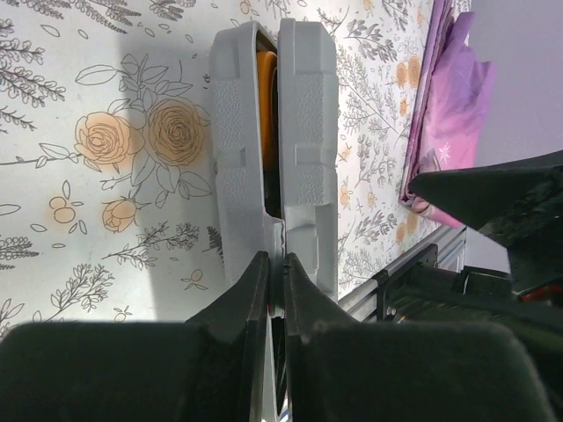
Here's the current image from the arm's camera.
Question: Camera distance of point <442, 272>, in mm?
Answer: ~470 millimeters

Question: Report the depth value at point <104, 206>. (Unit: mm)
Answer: ~174 millimeters

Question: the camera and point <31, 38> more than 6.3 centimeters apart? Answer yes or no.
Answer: yes

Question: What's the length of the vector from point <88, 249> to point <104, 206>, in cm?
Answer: ~2.3 centimeters

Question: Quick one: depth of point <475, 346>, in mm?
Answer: ~32 millimeters

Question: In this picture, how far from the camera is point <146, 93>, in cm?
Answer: ~18.4 centimeters

